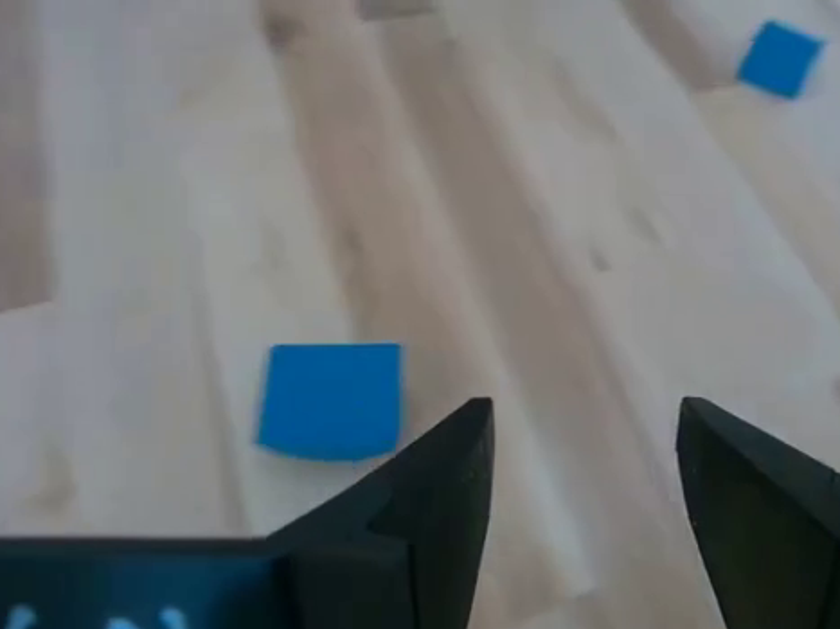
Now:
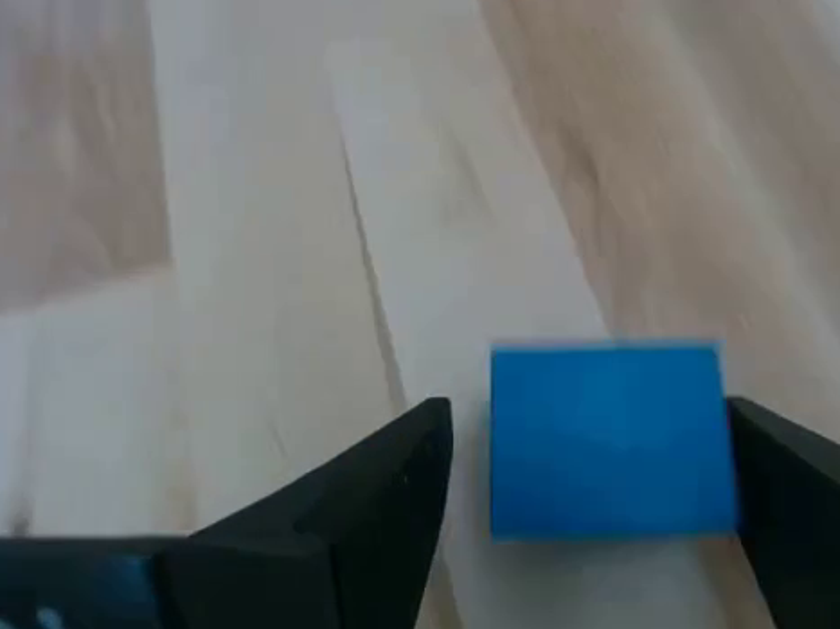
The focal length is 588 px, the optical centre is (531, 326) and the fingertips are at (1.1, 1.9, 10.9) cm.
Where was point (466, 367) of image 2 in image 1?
[256, 359]
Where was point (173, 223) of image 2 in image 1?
[57, 273]
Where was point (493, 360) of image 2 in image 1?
[273, 353]
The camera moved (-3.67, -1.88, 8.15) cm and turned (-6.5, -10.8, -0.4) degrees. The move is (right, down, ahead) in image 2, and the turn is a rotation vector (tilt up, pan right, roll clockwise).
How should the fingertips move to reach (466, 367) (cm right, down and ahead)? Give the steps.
Match in image 1: (256, 359)
Lens distortion: small
With the camera's turn undone = (256, 359) rotated by (6.5, 10.8, 0.4) degrees = (382, 291)
Shift in x = 382 - 466 = -84 px
Pixels from centre = 382 - 531 = -149 px
Depth = (focal length × move right - pixels from centre × move ahead) / shift = (588 × (-3.67) - (-149) × 8.15) / (-84) = (-2157.96 - (-1214.35)) / (-84) = -943.61 / (-84) = 11.2 cm
Right of the camera = (x - centre x) × depth / focal length = (466 - 531) × 11.2 / 588 = -1.2 cm
Down from the camera = (y - centre y) × depth / focal length = (367 - 326) × 11.2 / 588 = 0.8 cm
From the fingertips = (right, down, depth) - fingertips = (-1.2, 0.8, 11.2) - (1.1, 1.9, 10.9) = (-2.3, -1.1, 0.3) cm
If I closed now, would that point be between the fingertips? maybe
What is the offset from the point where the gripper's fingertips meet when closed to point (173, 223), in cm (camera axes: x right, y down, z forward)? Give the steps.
Match in image 1: (57, 273)
Lens distortion: small, but the shift is too small to rely on once the turn is undone
Depth ≈ 13.6 cm
Right of the camera = (x - centre x) × depth / focal length = (173 - 531) × 13.6 / 588 = -8.3 cm
Down from the camera = (y - centre y) × depth / focal length = (223 - 326) × 13.6 / 588 = -2.4 cm
From the fingertips = (right, down, depth) - fingertips = (-8.3, -2.4, 13.6) - (1.1, 1.9, 10.9) = (-9.4, -4.3, 2.7) cm
If I closed now, would that point be between the fingertips? no
